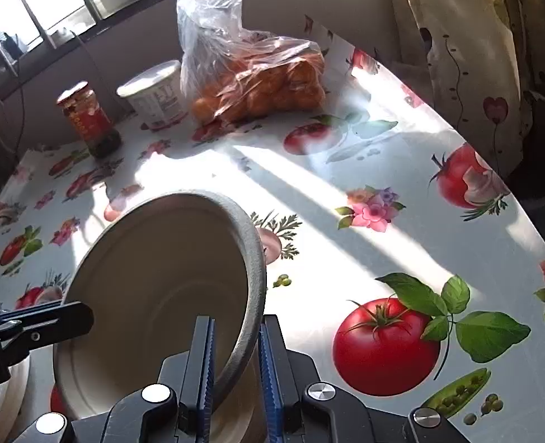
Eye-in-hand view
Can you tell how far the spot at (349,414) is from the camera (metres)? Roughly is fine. The depth is 0.07 m.
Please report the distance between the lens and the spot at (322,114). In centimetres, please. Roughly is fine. The depth is 42 cm.
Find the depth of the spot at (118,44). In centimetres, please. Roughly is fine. The spot at (118,44) sits about 64 cm away.
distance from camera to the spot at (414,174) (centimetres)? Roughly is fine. 30 cm.
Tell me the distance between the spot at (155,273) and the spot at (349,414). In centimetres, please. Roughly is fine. Just about 16 cm.
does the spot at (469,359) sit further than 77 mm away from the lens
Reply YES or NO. YES
